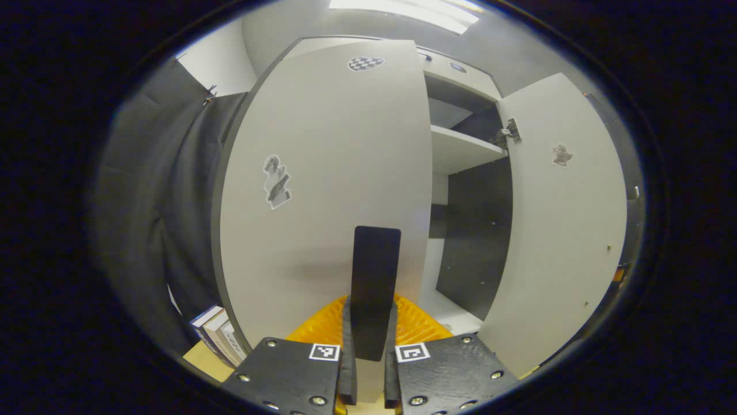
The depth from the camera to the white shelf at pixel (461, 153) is 33 cm.
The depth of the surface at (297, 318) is 16 cm.
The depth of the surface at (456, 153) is 33 cm.
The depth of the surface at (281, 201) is 17 cm.
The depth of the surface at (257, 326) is 15 cm.
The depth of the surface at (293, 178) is 18 cm.
